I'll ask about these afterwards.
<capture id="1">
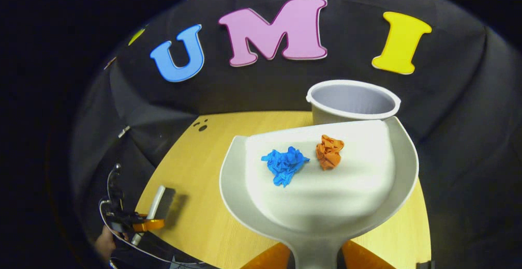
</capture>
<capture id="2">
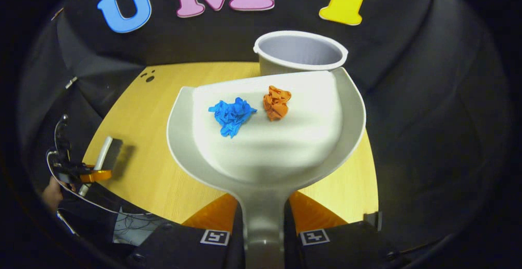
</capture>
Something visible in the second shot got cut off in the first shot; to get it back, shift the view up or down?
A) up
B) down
B) down
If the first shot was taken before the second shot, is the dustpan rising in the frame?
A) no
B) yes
B) yes
